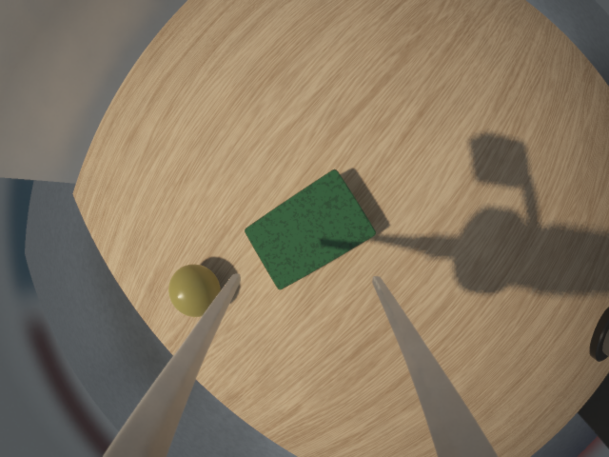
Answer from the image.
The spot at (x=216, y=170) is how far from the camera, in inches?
9.9 in
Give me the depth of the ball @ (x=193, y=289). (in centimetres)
20.7 cm
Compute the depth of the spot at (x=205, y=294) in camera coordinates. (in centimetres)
21.3 cm
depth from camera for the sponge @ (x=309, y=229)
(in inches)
7.8 in
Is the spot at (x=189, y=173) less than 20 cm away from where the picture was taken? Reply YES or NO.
NO
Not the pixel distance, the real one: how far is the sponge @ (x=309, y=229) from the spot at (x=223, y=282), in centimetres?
12.5 cm
